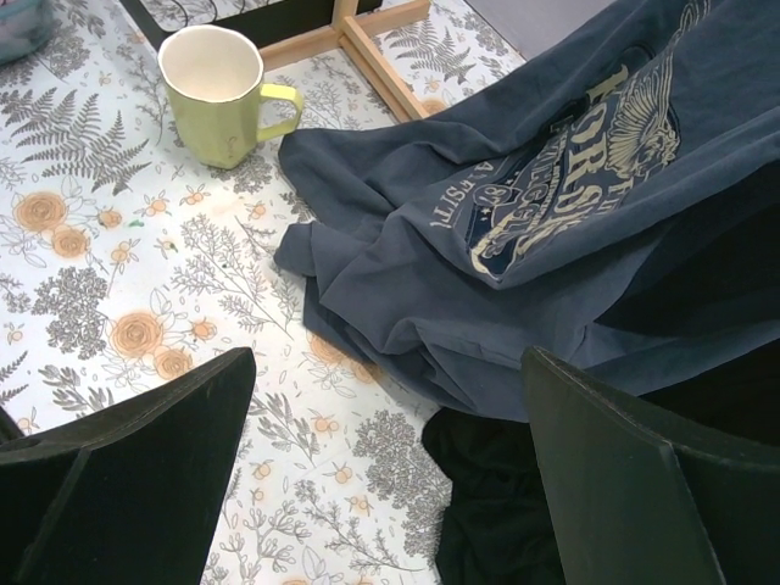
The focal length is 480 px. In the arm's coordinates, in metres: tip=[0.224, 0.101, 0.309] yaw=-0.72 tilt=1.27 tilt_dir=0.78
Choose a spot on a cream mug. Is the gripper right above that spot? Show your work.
Cream mug: pixel (210, 63)
Going straight down, the gripper lands at: (307, 444)
Offset right in the picture ≈ -0.115 m
Offset up in the picture ≈ 0.306 m
Picture right, in the arm's axes = (cos(yaw), sin(yaw)) = (cos(-0.72), sin(-0.72)) = (0.752, -0.659)
Picture up, in the arm's axes = (-sin(yaw), cos(yaw)) = (0.659, 0.752)
Move = offset right × picture right + offset up × picture up = -0.115 × (0.752, -0.659) + 0.306 × (0.659, 0.752) = (0.115, 0.306) m
New position = tip + move = (0.224, 0.101) + (0.115, 0.306) = (0.339, 0.407) m
Distance to move = √(0.115² + 0.306²) = 0.327 m
Lined up (within 0.02 m)? 0.327 ≥ 0.02, so no
